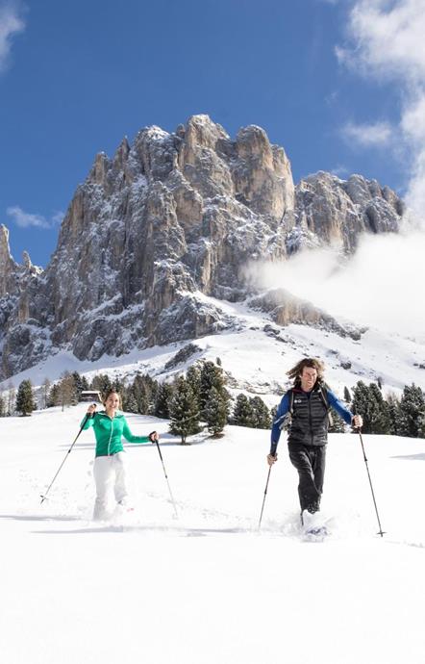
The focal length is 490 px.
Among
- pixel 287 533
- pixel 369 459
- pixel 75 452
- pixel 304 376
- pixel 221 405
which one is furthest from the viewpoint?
pixel 221 405

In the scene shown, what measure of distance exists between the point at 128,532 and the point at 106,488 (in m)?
2.19

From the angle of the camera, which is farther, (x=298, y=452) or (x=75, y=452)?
(x=75, y=452)

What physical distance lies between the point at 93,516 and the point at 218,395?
32.7 meters

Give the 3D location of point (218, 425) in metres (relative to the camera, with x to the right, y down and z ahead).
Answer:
(0.50, 7.43, 38.56)

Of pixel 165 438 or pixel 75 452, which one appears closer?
pixel 75 452

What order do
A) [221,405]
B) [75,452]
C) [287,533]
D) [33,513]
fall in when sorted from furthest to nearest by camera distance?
[221,405] → [75,452] → [33,513] → [287,533]

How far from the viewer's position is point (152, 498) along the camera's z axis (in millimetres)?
11273

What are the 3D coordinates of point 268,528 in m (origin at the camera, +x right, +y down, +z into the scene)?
(0.76, 2.65, 6.56)

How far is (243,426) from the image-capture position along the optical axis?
49.6 m

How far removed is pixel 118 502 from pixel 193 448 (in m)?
24.6

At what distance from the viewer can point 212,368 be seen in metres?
44.8

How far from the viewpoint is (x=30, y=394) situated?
208 feet

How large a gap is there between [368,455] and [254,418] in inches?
1309

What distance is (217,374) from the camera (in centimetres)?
4316

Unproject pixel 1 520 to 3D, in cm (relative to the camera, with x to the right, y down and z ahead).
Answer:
(-306, 273, 706)

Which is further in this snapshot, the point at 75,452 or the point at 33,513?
the point at 75,452

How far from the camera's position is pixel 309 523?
600 centimetres

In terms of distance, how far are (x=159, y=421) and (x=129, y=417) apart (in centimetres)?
831

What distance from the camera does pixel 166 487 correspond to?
13.5 metres

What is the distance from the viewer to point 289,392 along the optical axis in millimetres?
7113

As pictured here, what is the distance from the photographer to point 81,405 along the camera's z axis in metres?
72.5

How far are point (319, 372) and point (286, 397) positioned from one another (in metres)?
0.62
